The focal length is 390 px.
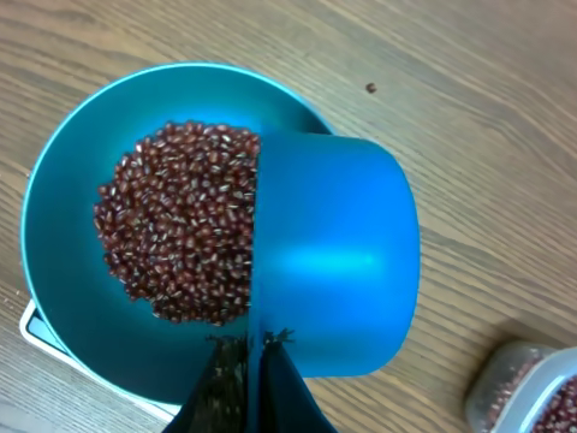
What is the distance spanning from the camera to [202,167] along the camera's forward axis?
0.226m

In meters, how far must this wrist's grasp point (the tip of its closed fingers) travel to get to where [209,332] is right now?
0.149

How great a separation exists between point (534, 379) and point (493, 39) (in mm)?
234

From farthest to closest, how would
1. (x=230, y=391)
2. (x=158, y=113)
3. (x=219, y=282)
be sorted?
1. (x=219, y=282)
2. (x=158, y=113)
3. (x=230, y=391)

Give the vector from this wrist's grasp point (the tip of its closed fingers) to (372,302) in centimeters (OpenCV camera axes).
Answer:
(3.0, -1.1, 1.4)

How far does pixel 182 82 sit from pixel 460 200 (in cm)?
21.9

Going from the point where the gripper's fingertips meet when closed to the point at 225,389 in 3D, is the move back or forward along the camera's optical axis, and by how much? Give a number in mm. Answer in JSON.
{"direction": "back", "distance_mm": 30}

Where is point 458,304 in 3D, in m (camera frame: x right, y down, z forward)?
(0.128, 0.067, 0.306)

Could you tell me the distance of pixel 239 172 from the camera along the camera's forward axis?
0.755ft

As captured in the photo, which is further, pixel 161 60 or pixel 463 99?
pixel 463 99

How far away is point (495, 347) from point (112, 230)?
0.292 meters

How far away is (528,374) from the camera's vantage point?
25.1cm

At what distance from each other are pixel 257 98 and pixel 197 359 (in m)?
0.147

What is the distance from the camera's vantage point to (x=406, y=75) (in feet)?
0.951

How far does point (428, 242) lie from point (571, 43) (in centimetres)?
18.0

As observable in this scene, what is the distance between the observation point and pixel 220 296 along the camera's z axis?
23.5cm

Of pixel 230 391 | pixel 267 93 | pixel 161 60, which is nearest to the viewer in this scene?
pixel 230 391

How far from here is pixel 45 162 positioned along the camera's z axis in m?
0.173

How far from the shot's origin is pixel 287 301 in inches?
4.03

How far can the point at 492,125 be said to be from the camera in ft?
0.981

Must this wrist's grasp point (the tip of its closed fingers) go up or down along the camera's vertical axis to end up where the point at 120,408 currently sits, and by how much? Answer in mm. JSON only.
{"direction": "down", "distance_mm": 110}

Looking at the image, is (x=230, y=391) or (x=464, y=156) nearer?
(x=230, y=391)

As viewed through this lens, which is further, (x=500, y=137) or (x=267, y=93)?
(x=500, y=137)

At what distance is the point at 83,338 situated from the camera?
189 mm

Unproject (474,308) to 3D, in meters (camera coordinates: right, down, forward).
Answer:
(0.141, 0.070, 0.307)

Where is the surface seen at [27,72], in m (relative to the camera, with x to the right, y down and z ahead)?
(-0.185, -0.102, 0.261)

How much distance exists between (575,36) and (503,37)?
0.178 ft
